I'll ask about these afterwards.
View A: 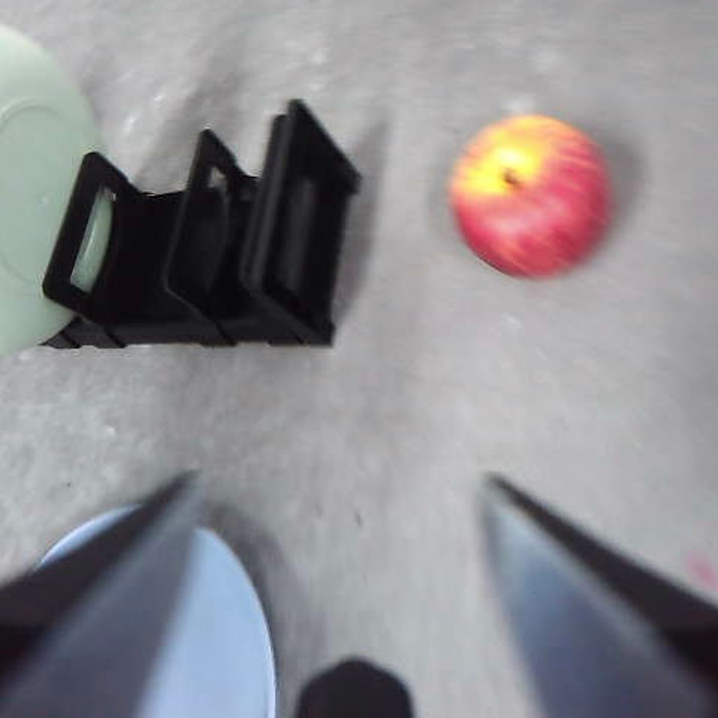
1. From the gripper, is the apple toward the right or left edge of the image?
right
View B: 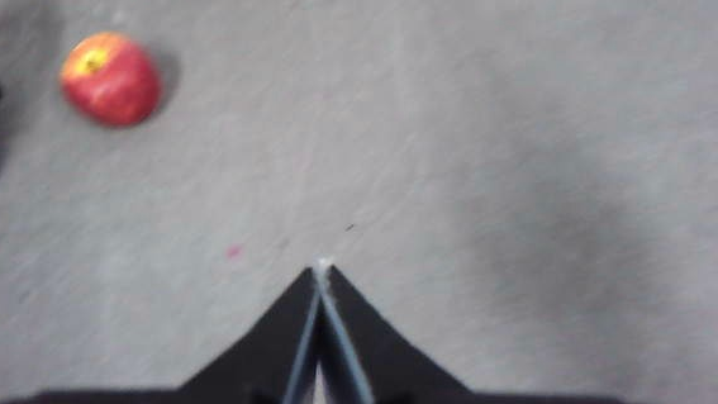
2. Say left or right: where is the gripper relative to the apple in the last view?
right
